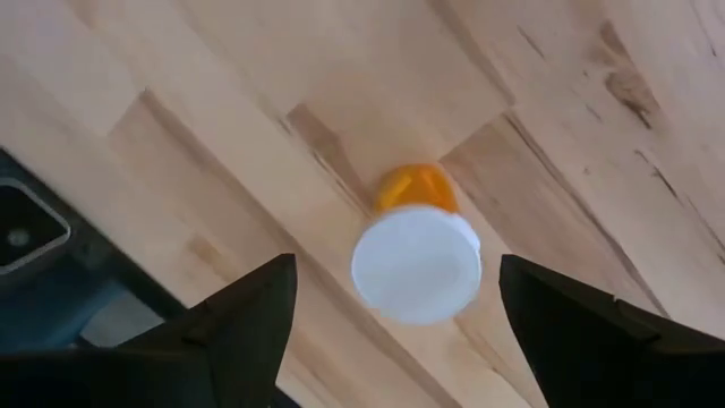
the surface at (460, 375)-the surface at (479, 156) closer to camera:
surface at (479, 156)
the surface at (421, 116) distance from lens (millimetres):
172
depth reading for the surface at (66, 42) (millimetres):
179
camera-to-surface at (453, 164) distance (millimetres):
179
depth reading for the surface at (642, 295) (millimetres):
195
measured depth of the surface at (54, 314) (millimetres):
238
estimated 3D distance, the surface at (479, 156) to the surface at (642, 295) (millimetres):
119
